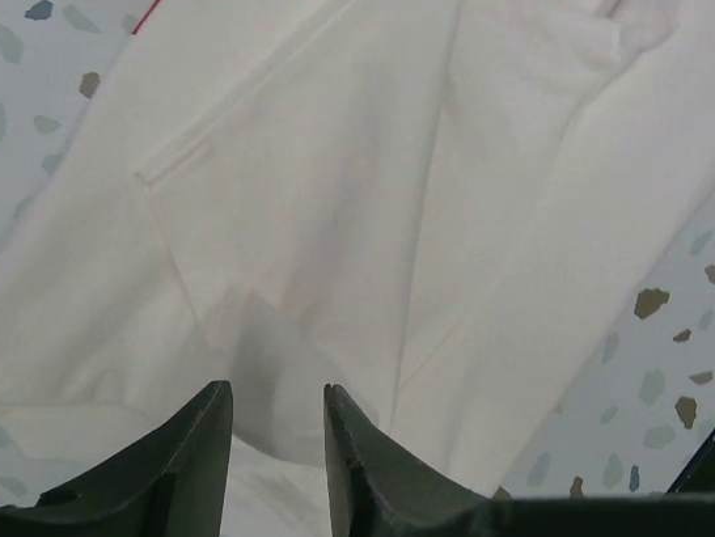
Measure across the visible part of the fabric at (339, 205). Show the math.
True size ≈ 25.8 cm
Opposite edges: (124, 54), (575, 371)
Size in the image = √((575 - 124)² + (371 - 54)²) = 551 px
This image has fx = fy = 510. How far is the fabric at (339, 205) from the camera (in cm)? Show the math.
Distance = focal length × true size / size in the image = 510 × 25.8 / 551 = 23.9 cm
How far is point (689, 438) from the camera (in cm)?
27.9
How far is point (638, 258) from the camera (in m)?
0.25
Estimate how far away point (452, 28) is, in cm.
21.8
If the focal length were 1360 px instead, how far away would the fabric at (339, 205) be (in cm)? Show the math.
Distance = focal length × true size / size in the image = 1360 × 25.8 / 551 = 63.7 cm
